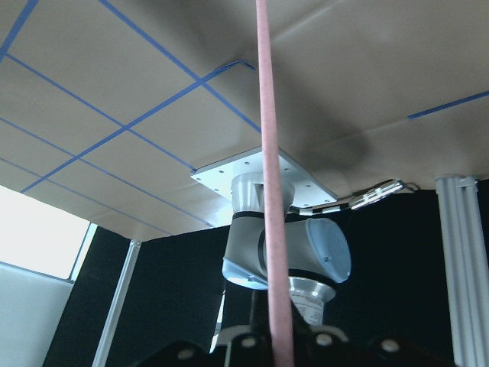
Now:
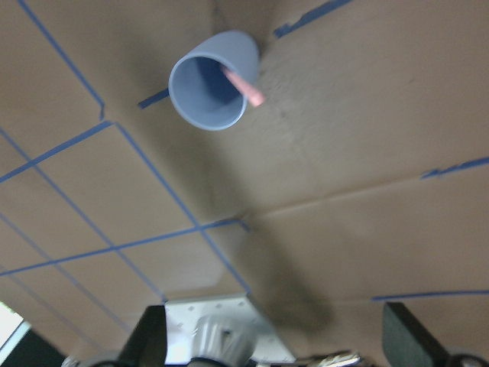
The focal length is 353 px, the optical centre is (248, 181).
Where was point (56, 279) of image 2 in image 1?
[89, 173]
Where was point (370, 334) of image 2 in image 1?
[412, 157]
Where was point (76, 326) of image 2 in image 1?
[127, 212]
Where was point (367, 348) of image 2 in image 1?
[410, 173]
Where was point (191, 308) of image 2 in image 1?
[221, 171]
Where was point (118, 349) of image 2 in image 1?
[172, 225]
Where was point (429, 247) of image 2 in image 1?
[476, 32]
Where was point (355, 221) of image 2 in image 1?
[379, 20]
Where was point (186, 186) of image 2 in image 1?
[168, 32]
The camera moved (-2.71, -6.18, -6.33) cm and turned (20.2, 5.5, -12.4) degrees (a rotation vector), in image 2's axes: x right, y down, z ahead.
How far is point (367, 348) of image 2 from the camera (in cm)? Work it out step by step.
In image 1: (410, 173)
Lens distortion: small
Without the rotation = (410, 173) rotated by (-20.2, -5.5, 12.4) degrees = (365, 332)
Shift in y = 332 − 348 = -16 px
Pixels from centre = 332 − 181 = 151 px
Depth = (focal length × move down − pixels from centre × move ahead) / shift = (353 × (-6.18) − 151 × (-6.33)) / (-16) = (-2181.54 − (-955.83)) / (-16) = -1225.71 / (-16) = 76.6 cm
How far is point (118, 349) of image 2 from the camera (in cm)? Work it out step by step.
In image 1: (172, 225)
Lens distortion: small
Without the rotation = (172, 225) rotated by (-20.2, -5.5, 12.4) degrees = (102, 341)
Shift in x = 102 − 118 = -16 px
Pixels from centre = 102 − 248 = -146 px
Depth = (focal length × move right − pixels from centre × move ahead) / shift = (353 × (-2.71) − (-146) × (-6.33)) / (-16) = (-956.63 − 924.18) / (-16) = -1880.81 / (-16) = 117.6 cm
